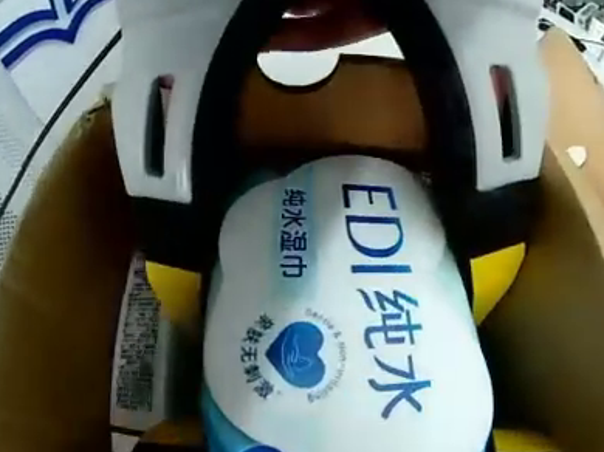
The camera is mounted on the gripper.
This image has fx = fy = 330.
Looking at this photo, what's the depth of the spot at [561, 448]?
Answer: 0.053 m
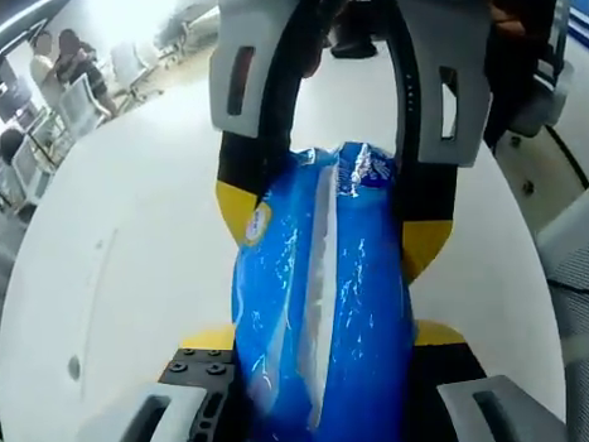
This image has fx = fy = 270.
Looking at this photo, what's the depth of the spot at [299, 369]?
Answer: 0.070 m
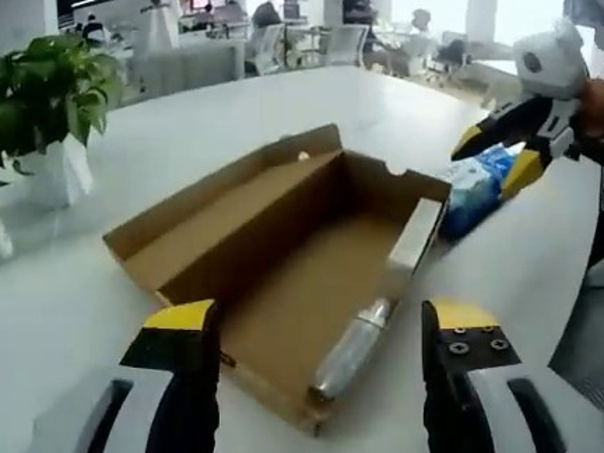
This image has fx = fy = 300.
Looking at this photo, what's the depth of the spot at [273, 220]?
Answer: 0.307 m
